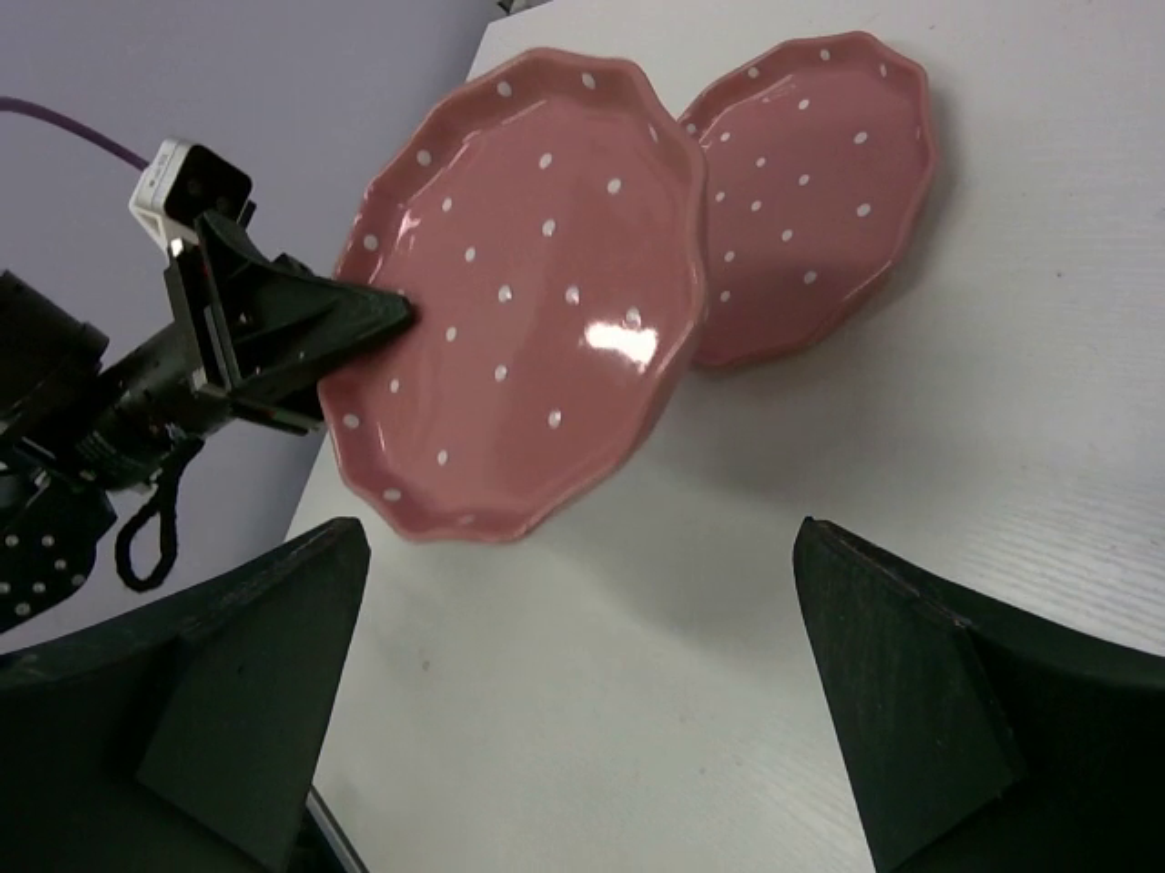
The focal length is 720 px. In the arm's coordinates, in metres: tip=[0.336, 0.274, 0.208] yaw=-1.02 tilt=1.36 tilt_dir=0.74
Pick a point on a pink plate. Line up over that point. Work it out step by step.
Pink plate: pixel (536, 219)
Going straight down, the gripper lands at: (924, 642)
Gap right in the image ≈ -0.060 m
Gap up in the image ≈ 0.147 m
Image right, in the arm's axes = (cos(yaw), sin(yaw)) = (cos(-1.02), sin(-1.02)) = (0.523, -0.852)
Image up, in the arm's axes = (-sin(yaw), cos(yaw)) = (0.852, 0.523)
Move = gap right × image right + gap up × image up = -0.060 × (0.523, -0.852) + 0.147 × (0.852, 0.523) = (0.094, 0.128) m
Target = tip + move = (0.336, 0.274) + (0.094, 0.128) = (0.430, 0.402) m
Distance to move = √(0.094² + 0.128²) = 0.159 m
Lined up before moving (within 0.02 m)? 0.159 ≥ 0.02, so no
